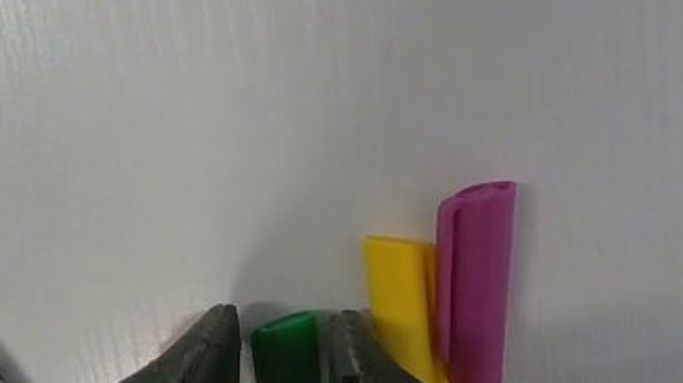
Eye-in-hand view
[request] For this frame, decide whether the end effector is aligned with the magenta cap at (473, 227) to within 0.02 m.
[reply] nope
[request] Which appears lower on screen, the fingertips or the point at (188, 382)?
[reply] the point at (188, 382)
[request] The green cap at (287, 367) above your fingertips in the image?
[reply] nope
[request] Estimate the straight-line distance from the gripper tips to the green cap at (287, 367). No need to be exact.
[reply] 0.01 m
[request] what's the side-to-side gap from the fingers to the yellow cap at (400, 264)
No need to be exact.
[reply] right by 0.02 m
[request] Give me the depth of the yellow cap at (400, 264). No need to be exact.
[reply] 0.14 m
